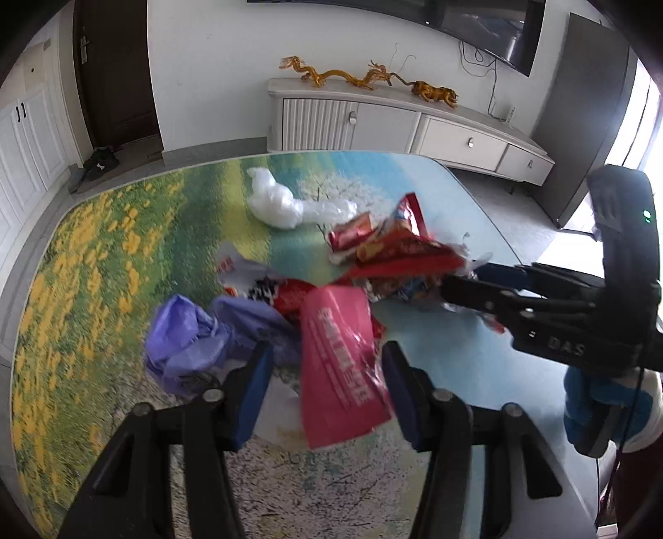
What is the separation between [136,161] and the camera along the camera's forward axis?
3.718 ft

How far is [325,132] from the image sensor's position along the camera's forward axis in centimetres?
89.6

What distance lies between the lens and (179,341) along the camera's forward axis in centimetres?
9.9

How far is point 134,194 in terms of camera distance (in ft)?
0.760

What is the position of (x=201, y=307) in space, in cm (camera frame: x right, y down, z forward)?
(-8.9, 2.0, 16.3)

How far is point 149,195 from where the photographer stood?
0.230 metres

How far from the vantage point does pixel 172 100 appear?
2.704ft

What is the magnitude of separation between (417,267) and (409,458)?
11.4 cm

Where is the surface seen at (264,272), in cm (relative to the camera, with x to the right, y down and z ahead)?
(-4.2, -0.5, 16.5)

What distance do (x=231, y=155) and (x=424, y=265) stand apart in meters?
1.326

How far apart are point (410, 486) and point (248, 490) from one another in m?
0.093

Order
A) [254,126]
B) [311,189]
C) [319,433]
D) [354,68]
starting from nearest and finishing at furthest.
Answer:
[319,433] → [311,189] → [354,68] → [254,126]

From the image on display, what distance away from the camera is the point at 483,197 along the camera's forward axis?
3.969 ft

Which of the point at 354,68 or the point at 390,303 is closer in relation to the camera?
the point at 390,303

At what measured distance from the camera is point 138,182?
24.5cm

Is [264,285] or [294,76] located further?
[294,76]

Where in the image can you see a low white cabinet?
(385, 124)

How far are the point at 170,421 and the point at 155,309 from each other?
124 millimetres
